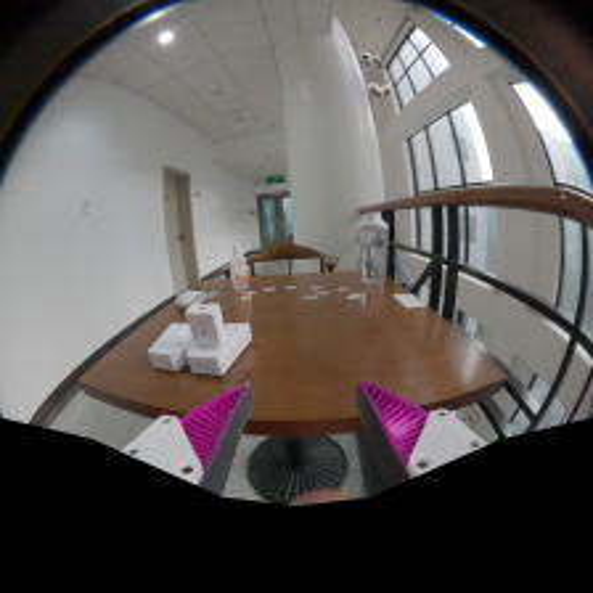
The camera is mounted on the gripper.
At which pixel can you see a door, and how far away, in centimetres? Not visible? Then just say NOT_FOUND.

(178, 226), 346.8 centimetres

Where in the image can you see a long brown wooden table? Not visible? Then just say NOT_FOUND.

(313, 358)

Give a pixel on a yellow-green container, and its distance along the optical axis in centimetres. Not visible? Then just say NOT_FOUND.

NOT_FOUND

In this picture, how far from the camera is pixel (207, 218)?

429.4 centimetres

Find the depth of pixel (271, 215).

695.1 centimetres

